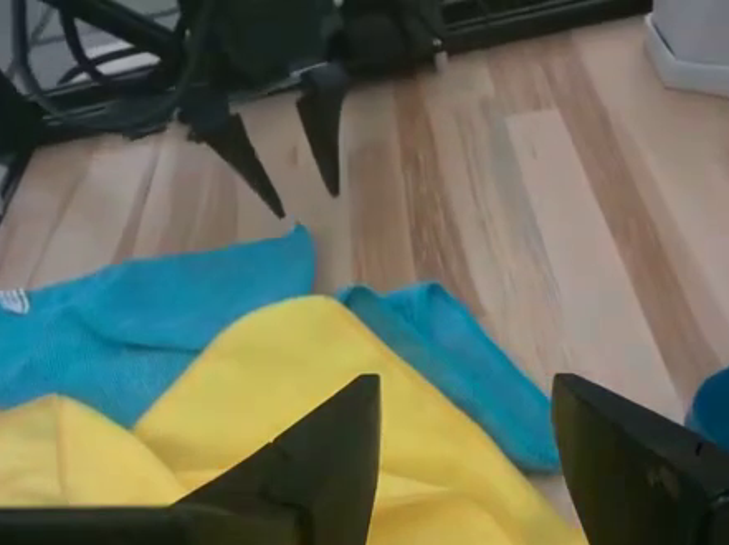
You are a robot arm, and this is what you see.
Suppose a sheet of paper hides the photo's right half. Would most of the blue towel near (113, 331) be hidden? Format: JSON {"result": "no"}
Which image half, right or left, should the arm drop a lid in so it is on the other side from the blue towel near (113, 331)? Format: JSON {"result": "right"}
